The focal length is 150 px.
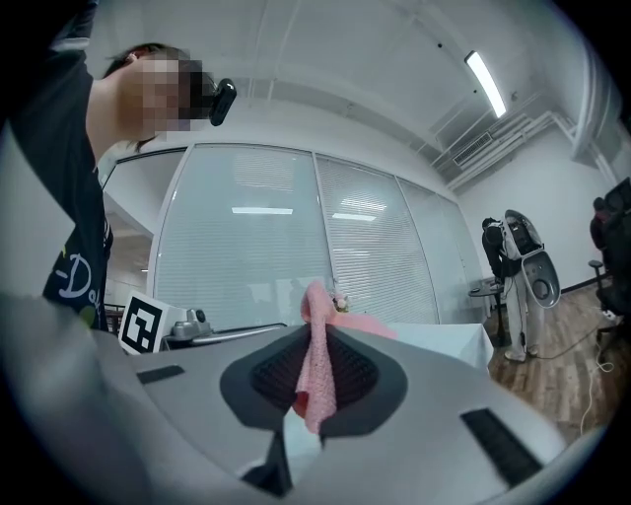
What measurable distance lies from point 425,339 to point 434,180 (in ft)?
9.625

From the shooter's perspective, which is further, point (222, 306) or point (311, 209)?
point (311, 209)

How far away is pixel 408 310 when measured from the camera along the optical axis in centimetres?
107.3

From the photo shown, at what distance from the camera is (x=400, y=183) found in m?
1.654

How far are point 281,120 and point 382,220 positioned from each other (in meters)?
1.551

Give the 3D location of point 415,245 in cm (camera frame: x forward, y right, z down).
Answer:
(135.7, 100.3, -6.8)

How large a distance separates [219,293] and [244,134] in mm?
1389

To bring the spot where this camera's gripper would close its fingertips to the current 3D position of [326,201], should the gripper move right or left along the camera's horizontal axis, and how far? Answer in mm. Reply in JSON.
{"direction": "right", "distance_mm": 82}

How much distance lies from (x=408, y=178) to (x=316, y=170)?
4.754ft

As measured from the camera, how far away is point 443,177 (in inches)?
100.06

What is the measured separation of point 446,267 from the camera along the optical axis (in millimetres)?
1458

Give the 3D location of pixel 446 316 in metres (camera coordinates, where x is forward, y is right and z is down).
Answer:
(1.221, 1.379, 0.690)

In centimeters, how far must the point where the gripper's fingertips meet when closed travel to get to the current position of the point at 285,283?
76.7

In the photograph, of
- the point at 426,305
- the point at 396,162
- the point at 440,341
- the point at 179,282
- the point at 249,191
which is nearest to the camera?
the point at 440,341

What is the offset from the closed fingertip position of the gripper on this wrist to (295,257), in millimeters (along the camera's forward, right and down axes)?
(803, -129, -15)

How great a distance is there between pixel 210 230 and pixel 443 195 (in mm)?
3342

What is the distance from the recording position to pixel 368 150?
5.451ft

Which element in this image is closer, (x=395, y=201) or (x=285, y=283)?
(x=285, y=283)

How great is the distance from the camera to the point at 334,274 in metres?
0.946

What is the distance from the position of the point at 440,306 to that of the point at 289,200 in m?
1.750

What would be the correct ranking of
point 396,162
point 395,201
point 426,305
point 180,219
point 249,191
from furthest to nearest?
point 396,162
point 395,201
point 426,305
point 249,191
point 180,219

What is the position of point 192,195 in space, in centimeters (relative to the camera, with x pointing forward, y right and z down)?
(79.0, -83.6, -37.6)

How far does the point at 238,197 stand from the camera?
2.953 ft

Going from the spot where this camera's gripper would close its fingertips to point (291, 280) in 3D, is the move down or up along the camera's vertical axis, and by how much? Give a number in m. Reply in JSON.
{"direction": "down", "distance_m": 0.117}

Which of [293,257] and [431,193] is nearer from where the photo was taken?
[293,257]

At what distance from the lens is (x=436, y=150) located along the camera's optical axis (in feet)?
7.117

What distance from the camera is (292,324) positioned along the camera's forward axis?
0.780 metres
